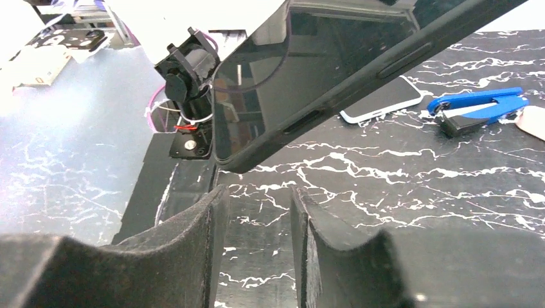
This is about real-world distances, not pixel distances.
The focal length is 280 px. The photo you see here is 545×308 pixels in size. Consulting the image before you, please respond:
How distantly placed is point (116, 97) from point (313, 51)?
58.1 cm

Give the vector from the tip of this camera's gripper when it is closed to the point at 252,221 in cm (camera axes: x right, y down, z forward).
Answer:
(-2.0, 7.1, 23.4)

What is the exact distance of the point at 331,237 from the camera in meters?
0.075

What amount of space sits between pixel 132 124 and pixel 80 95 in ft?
0.586

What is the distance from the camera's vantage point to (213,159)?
457mm

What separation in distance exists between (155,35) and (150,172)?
206mm

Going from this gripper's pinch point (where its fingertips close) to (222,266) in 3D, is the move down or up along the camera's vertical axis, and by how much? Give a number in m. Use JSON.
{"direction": "down", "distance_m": 0.120}

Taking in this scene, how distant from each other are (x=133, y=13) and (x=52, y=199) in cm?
31.0

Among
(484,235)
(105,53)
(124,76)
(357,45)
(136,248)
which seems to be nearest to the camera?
(484,235)

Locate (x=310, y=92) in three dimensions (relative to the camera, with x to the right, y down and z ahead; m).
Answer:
(0.014, -0.023, 0.102)

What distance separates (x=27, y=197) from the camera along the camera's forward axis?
43.7cm

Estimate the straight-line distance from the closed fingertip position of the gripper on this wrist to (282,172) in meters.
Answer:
0.279

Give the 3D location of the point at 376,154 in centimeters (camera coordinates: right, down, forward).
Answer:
(16.2, -0.3, 43.4)

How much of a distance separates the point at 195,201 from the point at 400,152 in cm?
32.3

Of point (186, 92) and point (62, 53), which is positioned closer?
point (186, 92)

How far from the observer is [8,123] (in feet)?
1.813

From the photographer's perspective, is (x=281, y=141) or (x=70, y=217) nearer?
(x=281, y=141)

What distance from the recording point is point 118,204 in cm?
41.5

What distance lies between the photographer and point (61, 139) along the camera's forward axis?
511mm

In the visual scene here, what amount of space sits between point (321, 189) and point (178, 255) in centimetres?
34.9

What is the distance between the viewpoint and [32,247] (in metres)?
0.033

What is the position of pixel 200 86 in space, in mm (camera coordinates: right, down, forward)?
(-107, -104, 410)

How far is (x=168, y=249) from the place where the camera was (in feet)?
0.205

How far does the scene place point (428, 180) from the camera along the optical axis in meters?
0.400

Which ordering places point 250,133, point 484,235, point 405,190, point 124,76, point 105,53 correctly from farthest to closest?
point 105,53 > point 124,76 > point 405,190 > point 250,133 > point 484,235

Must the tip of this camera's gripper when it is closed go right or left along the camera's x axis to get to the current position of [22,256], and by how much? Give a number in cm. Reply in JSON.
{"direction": "left", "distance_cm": 2.1}
